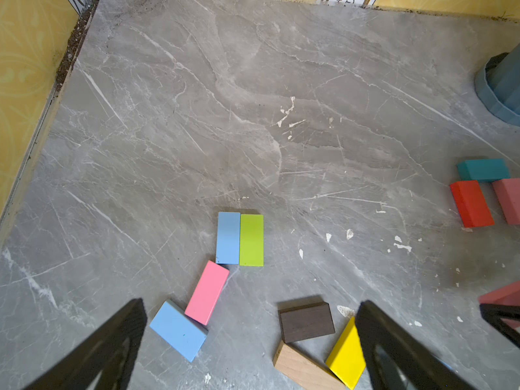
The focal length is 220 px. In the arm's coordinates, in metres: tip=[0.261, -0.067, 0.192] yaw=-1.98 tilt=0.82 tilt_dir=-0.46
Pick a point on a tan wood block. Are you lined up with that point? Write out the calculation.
Tan wood block: pixel (301, 370)
Where the gripper would land if lowered straight down: (239, 286)
Offset right in the picture: about 0.067 m
Offset up in the picture: about -0.078 m
Picture right, in the arm's axes = (cos(yaw), sin(yaw)) = (cos(-1.98), sin(-1.98)) = (-0.398, -0.917)
Picture up, in the arm's axes = (-sin(yaw), cos(yaw)) = (0.917, -0.398)
Move = offset right * picture right + offset up * picture up = 0.067 * (-0.398, -0.917) + (-0.078) * (0.917, -0.398) = (-0.098, -0.030) m
New position = tip + move = (0.261, -0.067) + (-0.098, -0.030) = (0.163, -0.097) m
Distance to move = sqrt((-0.098)^2 + (-0.030)^2) = 0.102 m
Lined up (within 0.02 m)? 0.102 >= 0.02, so no
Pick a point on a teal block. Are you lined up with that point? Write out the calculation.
Teal block: pixel (483, 170)
Where the gripper would land if lowered straight down: (239, 286)
Offset right in the picture: about 0.354 m
Offset up in the picture: about 0.146 m
Picture right, in the arm's axes = (cos(yaw), sin(yaw)) = (cos(-1.98), sin(-1.98)) = (-0.398, -0.917)
Picture up, in the arm's axes = (-sin(yaw), cos(yaw)) = (0.917, -0.398)
Move = offset right * picture right + offset up * picture up = 0.354 * (-0.398, -0.917) + 0.146 * (0.917, -0.398) = (-0.007, -0.383) m
New position = tip + move = (0.261, -0.067) + (-0.007, -0.383) = (0.254, -0.450) m
Distance to move = sqrt((-0.007)^2 + (-0.383)^2) = 0.383 m
Lined up (within 0.02 m)? 0.383 >= 0.02, so no
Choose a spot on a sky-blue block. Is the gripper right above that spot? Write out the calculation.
Sky-blue block: pixel (228, 238)
Where the gripper would land if lowered straight down: (239, 286)
Offset right in the picture: about -0.015 m
Offset up in the picture: about 0.055 m
Picture right, in the arm's axes = (cos(yaw), sin(yaw)) = (cos(-1.98), sin(-1.98)) = (-0.398, -0.917)
Picture up, in the arm's axes = (-sin(yaw), cos(yaw)) = (0.917, -0.398)
Move = offset right * picture right + offset up * picture up = -0.015 * (-0.398, -0.917) + 0.055 * (0.917, -0.398) = (0.056, -0.008) m
New position = tip + move = (0.261, -0.067) + (0.056, -0.008) = (0.317, -0.075) m
Distance to move = sqrt(0.056^2 + (-0.008)^2) = 0.057 m
Lined up (within 0.02 m)? 0.057 >= 0.02, so no
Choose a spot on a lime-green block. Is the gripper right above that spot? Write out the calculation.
Lime-green block: pixel (252, 240)
Where the gripper would land if lowered straight down: (239, 286)
Offset right in the picture: about 0.015 m
Offset up in the picture: about 0.051 m
Picture right, in the arm's axes = (cos(yaw), sin(yaw)) = (cos(-1.98), sin(-1.98)) = (-0.398, -0.917)
Picture up, in the arm's axes = (-sin(yaw), cos(yaw)) = (0.917, -0.398)
Move = offset right * picture right + offset up * picture up = 0.015 * (-0.398, -0.917) + 0.051 * (0.917, -0.398) = (0.041, -0.034) m
New position = tip + move = (0.261, -0.067) + (0.041, -0.034) = (0.302, -0.101) m
Distance to move = sqrt(0.041^2 + (-0.034)^2) = 0.053 m
Lined up (within 0.02 m)? 0.053 >= 0.02, so no
